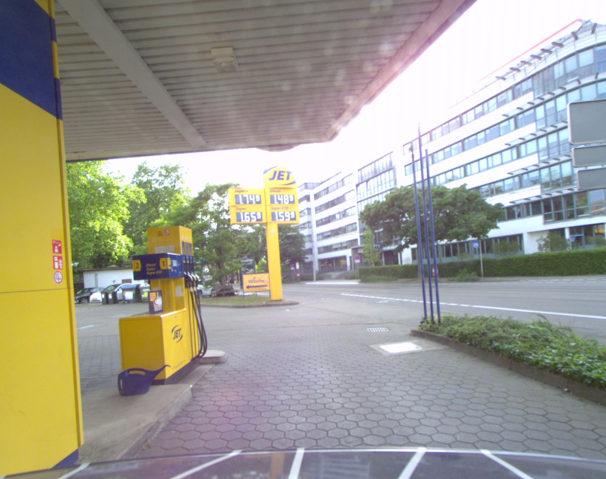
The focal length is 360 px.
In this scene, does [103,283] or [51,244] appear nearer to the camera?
[51,244]

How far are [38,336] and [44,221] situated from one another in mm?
814

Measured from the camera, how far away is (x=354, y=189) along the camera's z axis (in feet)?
223

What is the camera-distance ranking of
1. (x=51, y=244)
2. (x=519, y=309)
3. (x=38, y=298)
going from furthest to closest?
(x=519, y=309) → (x=51, y=244) → (x=38, y=298)

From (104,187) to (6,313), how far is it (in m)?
41.5

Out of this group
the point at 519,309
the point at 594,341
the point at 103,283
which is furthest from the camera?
the point at 103,283

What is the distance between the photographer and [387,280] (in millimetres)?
39050

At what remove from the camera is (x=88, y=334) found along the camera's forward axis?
1284 centimetres

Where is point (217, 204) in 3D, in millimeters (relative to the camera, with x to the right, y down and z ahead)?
(-6803, -2700, 29043)

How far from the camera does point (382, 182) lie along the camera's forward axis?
59.4 m

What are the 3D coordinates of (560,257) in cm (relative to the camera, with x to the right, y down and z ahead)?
(1895, 134, 2642)

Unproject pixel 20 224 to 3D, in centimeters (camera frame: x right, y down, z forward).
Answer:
(-188, -10, 240)

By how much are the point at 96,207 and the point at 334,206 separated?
48.3 metres

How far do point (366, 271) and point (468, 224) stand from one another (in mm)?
22064

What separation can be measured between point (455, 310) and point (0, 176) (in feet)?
47.7

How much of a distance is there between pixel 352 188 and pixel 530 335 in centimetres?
6443

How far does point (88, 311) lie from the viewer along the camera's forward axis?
878 inches

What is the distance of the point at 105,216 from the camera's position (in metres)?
37.9

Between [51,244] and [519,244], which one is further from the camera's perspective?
[519,244]

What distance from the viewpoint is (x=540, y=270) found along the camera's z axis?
1095 inches

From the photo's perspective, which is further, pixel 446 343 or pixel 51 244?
pixel 446 343

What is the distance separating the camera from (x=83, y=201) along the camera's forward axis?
112 ft

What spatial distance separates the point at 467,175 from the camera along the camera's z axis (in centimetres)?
4442
